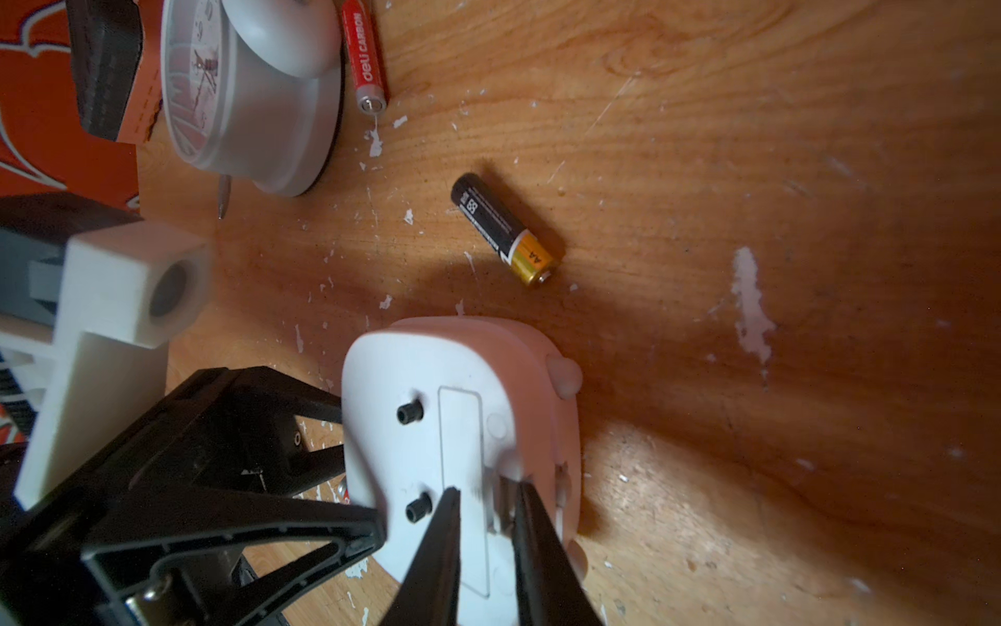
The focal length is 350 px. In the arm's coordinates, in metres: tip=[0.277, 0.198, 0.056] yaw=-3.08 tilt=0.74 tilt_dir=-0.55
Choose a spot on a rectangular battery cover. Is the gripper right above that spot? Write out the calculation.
Rectangular battery cover: at (460, 433)
Where the gripper would land: (498, 500)
Gap right in the picture: about -0.013 m
Gap up in the picture: about 0.015 m
Picture right, in the arm's axes = (cos(yaw), sin(yaw)) = (cos(-3.08), sin(-3.08)) = (-0.998, -0.062)
Picture up, in the arm's axes = (-sin(yaw), cos(yaw)) = (0.062, -0.998)
Move = gap right * picture right + gap up * picture up = -0.013 * (-0.998, -0.062) + 0.015 * (0.062, -0.998) = (0.014, -0.014) m
New position = tip + move = (0.277, 0.198) + (0.014, -0.014) = (0.291, 0.184) m
Distance to move = sqrt(0.014^2 + (-0.014)^2) = 0.01980 m
Lined up (within 0.02 m)? 0.01980 < 0.02, so yes
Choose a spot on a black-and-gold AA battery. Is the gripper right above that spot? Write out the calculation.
Black-and-gold AA battery: at (502, 229)
Where the gripper would land: (498, 500)
Gap right in the picture: about -0.017 m
Gap up in the picture: about 0.074 m
Picture right, in the arm's axes = (cos(yaw), sin(yaw)) = (cos(-3.08), sin(-3.08)) = (-0.998, -0.062)
Picture up, in the arm's axes = (-sin(yaw), cos(yaw)) = (0.062, -0.998)
Move = gap right * picture right + gap up * picture up = -0.017 * (-0.998, -0.062) + 0.074 * (0.062, -0.998) = (0.022, -0.073) m
New position = tip + move = (0.277, 0.198) + (0.022, -0.073) = (0.299, 0.125) m
Distance to move = sqrt(0.022^2 + (-0.073)^2) = 0.076 m
Lined up (within 0.02 m)? 0.076 >= 0.02, so no
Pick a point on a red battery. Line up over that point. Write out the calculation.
Red battery: at (366, 53)
Where the gripper would land: (498, 500)
Gap right in the picture: about -0.098 m
Gap up in the picture: about 0.157 m
Picture right, in the arm's axes = (cos(yaw), sin(yaw)) = (cos(-3.08), sin(-3.08)) = (-0.998, -0.062)
Picture up, in the arm's axes = (-sin(yaw), cos(yaw)) = (0.062, -0.998)
Move = gap right * picture right + gap up * picture up = -0.098 * (-0.998, -0.062) + 0.157 * (0.062, -0.998) = (0.108, -0.151) m
New position = tip + move = (0.277, 0.198) + (0.108, -0.151) = (0.385, 0.047) m
Distance to move = sqrt(0.108^2 + (-0.151)^2) = 0.186 m
Already lined up (within 0.02 m)? 0.186 >= 0.02, so no
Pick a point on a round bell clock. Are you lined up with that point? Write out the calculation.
Round bell clock: at (244, 93)
Where the gripper would land: (498, 500)
Gap right in the picture: about -0.142 m
Gap up in the picture: about 0.139 m
Picture right, in the arm's axes = (cos(yaw), sin(yaw)) = (cos(-3.08), sin(-3.08)) = (-0.998, -0.062)
Picture up, in the arm's axes = (-sin(yaw), cos(yaw)) = (0.062, -0.998)
Move = gap right * picture right + gap up * picture up = -0.142 * (-0.998, -0.062) + 0.139 * (0.062, -0.998) = (0.150, -0.130) m
New position = tip + move = (0.277, 0.198) + (0.150, -0.130) = (0.427, 0.068) m
Distance to move = sqrt(0.150^2 + (-0.130)^2) = 0.198 m
Lined up (within 0.02 m)? 0.198 >= 0.02, so no
